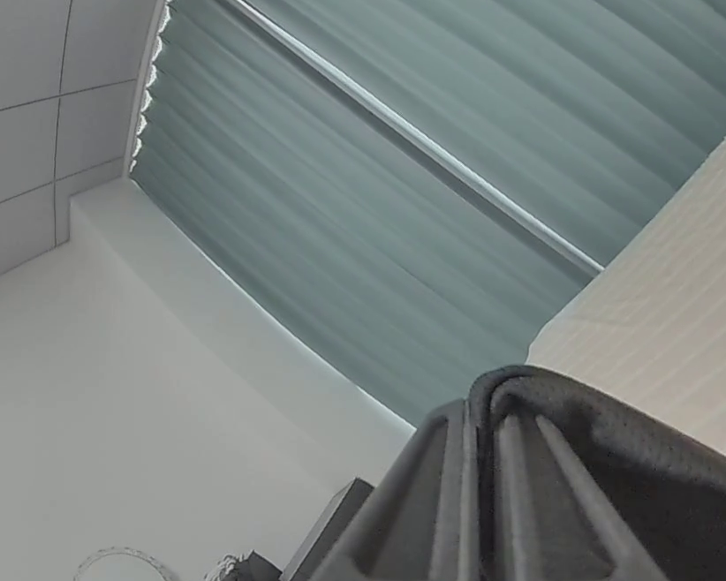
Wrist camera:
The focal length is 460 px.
nearer of the surface at x=444, y=305 and the surface at x=94, y=199: the surface at x=444, y=305
the surface at x=255, y=369 camera range: 2.7 m
sensor-to-surface at x=344, y=461 distance: 2.6 m
nearer to lens (the surface at x=298, y=279 / the surface at x=661, y=198): the surface at x=661, y=198
